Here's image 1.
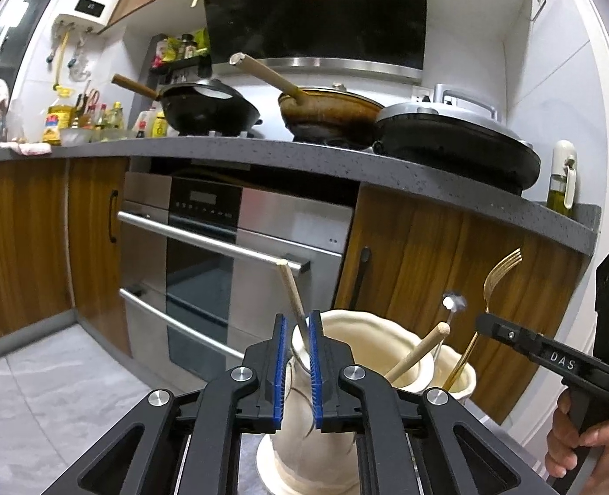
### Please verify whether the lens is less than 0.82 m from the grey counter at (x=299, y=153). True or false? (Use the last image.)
true

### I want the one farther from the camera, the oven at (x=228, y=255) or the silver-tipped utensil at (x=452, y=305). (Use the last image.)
oven

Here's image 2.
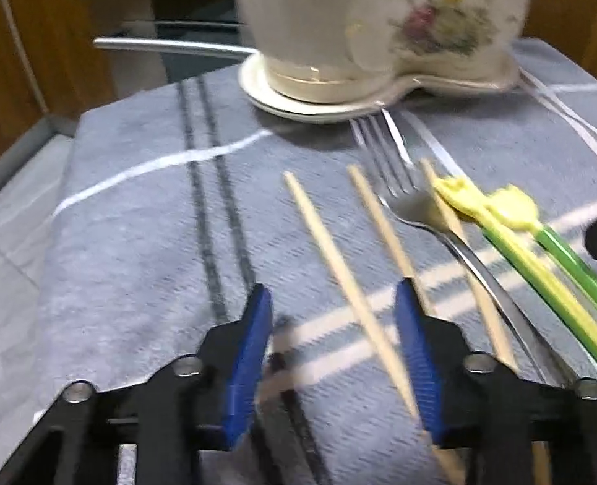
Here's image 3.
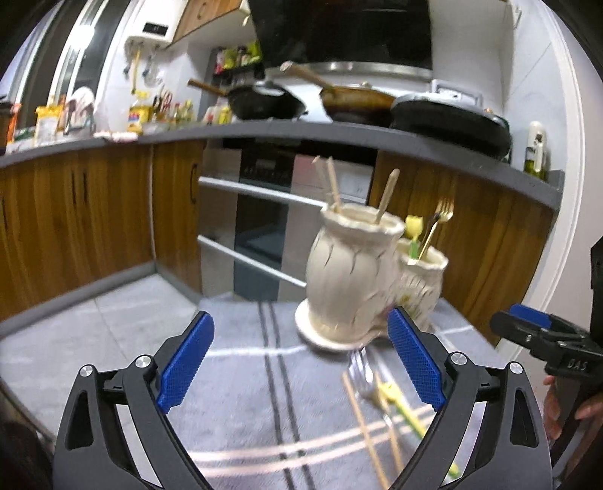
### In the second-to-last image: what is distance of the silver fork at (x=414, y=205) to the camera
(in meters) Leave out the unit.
0.169

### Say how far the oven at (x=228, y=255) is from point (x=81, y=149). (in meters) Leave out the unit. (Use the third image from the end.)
0.706

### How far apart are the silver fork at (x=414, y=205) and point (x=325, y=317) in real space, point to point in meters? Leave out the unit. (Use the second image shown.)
0.068

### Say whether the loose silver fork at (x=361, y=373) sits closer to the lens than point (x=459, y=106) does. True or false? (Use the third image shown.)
true

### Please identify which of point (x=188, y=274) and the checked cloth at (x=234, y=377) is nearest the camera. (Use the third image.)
checked cloth at (x=234, y=377)

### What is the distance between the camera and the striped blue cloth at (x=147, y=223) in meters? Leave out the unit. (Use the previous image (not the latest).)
0.171

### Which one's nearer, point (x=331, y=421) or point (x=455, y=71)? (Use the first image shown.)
point (x=331, y=421)

